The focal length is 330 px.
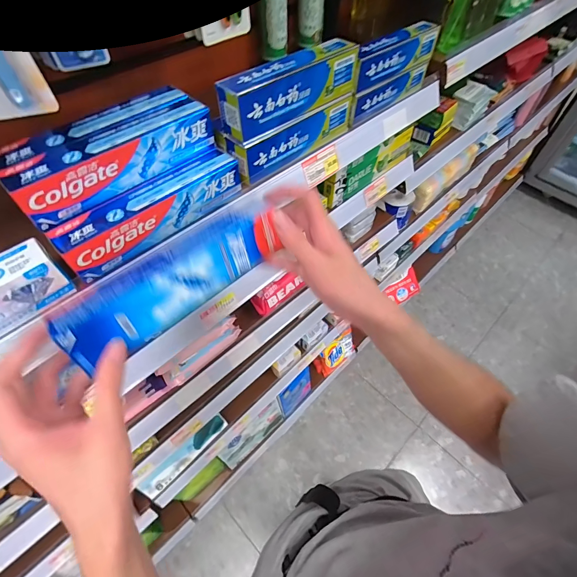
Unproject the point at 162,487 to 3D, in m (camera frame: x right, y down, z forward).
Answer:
(-0.329, 0.521, 0.862)

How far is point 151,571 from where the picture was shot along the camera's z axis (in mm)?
274

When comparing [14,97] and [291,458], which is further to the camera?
[291,458]

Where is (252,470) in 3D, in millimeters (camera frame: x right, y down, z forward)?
(-138, 705, 1277)

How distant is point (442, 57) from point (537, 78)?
73.3 centimetres

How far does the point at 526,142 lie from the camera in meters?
1.630

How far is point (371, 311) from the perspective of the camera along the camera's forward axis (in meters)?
0.317

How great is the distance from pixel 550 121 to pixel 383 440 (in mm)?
1754

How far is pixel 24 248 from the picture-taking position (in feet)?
1.003

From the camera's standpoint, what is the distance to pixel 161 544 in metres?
1.041

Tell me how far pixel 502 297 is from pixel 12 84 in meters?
1.974

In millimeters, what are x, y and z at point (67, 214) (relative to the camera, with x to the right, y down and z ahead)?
(-216, -72, 323)

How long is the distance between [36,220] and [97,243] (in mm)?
54

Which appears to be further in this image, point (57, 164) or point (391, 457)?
point (391, 457)

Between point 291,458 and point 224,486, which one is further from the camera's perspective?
point 291,458

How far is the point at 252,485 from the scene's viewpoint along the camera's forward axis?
1.259 m

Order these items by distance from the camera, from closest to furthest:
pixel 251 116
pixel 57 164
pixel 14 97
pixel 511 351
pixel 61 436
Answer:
pixel 61 436
pixel 14 97
pixel 57 164
pixel 251 116
pixel 511 351

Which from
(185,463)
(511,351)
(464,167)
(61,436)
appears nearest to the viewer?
(61,436)

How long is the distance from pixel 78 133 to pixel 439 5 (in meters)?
0.850

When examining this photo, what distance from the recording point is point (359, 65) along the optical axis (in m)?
0.436

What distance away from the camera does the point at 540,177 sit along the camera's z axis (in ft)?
6.279

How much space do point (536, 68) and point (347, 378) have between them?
4.281ft

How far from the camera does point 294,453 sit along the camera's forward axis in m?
1.346
